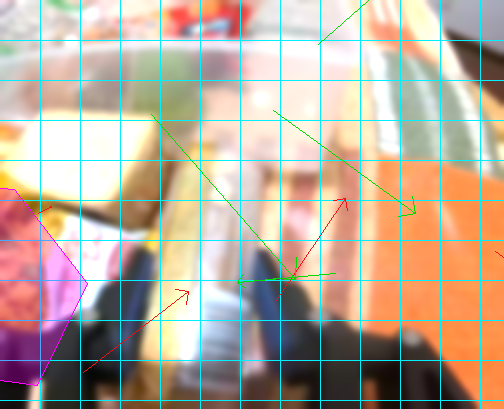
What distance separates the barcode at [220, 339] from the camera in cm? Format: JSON {"estimate_cm": 8.7}
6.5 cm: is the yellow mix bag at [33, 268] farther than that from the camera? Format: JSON {"estimate": true}
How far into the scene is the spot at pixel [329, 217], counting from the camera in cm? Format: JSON {"estimate_cm": 14.6}
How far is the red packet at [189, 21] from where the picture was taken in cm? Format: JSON {"estimate_cm": 19.5}
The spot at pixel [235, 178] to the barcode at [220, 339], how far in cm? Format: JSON {"estimate_cm": 6.2}
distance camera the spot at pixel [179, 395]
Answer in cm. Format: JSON {"estimate_cm": 7.7}
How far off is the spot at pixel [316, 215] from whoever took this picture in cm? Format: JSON {"estimate_cm": 14.6}
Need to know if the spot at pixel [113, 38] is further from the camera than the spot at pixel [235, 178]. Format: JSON {"estimate": true}
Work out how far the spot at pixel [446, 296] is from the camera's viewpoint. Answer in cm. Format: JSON {"estimate_cm": 12.2}
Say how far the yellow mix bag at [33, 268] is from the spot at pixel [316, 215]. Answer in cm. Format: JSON {"estimate_cm": 12.5}
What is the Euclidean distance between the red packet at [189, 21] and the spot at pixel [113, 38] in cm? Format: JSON {"estimate_cm": 6.2}
